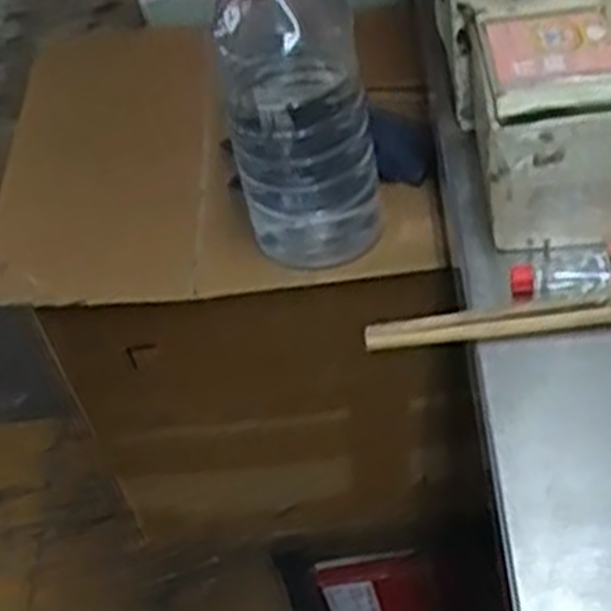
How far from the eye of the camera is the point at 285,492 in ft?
2.900

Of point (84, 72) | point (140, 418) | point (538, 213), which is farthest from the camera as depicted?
point (84, 72)

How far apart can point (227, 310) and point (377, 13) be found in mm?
302

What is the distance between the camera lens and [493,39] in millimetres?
583

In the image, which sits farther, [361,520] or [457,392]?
[361,520]

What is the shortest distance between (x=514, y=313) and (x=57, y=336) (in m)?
0.354

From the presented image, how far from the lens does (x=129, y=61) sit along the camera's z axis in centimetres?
93.2

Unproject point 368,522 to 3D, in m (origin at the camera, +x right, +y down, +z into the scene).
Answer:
(0.056, 0.194, 0.923)

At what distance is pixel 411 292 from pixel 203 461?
246 mm

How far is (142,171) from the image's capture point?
0.961m

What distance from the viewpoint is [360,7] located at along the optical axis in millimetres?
876

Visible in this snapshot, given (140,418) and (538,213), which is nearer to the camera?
(538,213)

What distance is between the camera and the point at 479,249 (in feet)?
2.343

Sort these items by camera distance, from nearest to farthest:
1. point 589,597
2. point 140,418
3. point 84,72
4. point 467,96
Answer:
point 589,597 → point 467,96 → point 140,418 → point 84,72

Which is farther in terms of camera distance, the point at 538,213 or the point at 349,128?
the point at 349,128

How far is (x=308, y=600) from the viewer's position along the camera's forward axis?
106.4cm

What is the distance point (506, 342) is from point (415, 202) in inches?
9.80

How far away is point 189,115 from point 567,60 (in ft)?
1.530

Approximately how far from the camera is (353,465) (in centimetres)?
86.4

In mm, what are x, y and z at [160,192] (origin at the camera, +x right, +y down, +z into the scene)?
(-130, -100, 983)

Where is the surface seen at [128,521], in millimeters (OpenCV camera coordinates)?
(-254, 310, 1506)

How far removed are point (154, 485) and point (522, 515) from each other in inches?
19.28

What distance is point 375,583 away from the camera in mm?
1057
